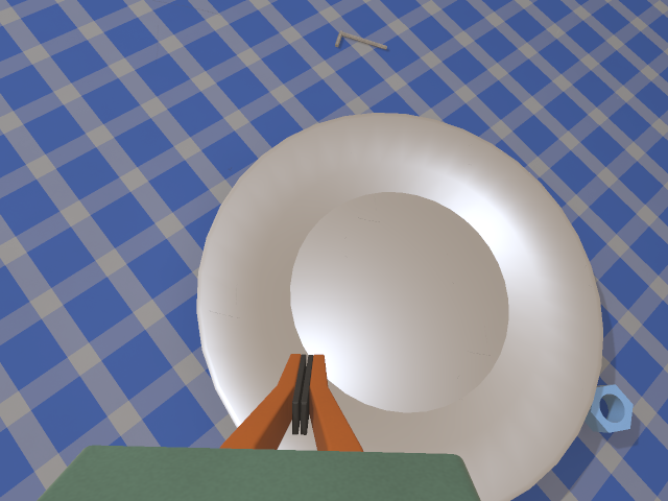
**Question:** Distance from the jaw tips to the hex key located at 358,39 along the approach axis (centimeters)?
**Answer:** 20.9 centimeters along the approach axis.

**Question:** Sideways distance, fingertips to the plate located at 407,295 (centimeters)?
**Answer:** That's 5.7 centimeters to the right.

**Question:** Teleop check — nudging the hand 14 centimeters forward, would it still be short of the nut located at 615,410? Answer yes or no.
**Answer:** no

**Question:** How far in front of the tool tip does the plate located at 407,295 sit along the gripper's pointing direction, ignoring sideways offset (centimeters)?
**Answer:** Something like 10.7 centimeters.

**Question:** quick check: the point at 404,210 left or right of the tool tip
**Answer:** Right, I think.

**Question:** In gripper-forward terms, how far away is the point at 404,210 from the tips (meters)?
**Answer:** I'd say 0.137 meters.

